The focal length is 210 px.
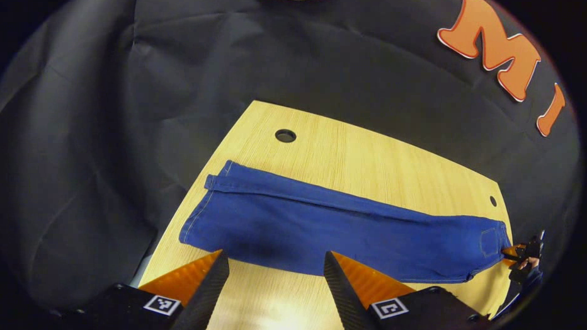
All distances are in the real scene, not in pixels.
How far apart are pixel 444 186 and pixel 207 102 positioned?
856 mm

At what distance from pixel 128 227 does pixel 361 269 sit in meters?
0.87

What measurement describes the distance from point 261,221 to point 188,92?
523 millimetres

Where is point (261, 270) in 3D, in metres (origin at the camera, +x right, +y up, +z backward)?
(-0.050, -0.193, -0.280)

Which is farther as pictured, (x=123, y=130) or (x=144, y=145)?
(x=144, y=145)

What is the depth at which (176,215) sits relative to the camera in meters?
0.32

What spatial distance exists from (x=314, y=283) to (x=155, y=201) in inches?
30.96

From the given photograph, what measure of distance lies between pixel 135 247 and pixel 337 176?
0.92 metres

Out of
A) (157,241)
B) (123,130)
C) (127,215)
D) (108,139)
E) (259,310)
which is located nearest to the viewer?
(259,310)

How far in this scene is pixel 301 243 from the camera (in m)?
0.34

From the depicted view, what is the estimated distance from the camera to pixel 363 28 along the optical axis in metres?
0.34

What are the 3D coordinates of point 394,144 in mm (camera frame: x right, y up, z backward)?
(348, 82, -628)

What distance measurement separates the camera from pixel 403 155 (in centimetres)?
59.5

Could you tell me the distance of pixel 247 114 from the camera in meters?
0.60

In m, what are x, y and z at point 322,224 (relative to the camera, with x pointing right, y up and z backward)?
(0.058, -0.130, -0.372)

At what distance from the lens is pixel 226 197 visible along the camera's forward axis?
0.37 meters

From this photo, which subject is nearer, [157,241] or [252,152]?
[252,152]

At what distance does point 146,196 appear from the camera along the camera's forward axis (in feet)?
2.21

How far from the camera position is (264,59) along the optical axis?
0.49 meters

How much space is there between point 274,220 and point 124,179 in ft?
1.93

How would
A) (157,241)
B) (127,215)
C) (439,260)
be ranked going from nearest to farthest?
1. (439,260)
2. (127,215)
3. (157,241)

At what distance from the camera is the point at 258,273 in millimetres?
277

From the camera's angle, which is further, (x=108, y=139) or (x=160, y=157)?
(x=160, y=157)
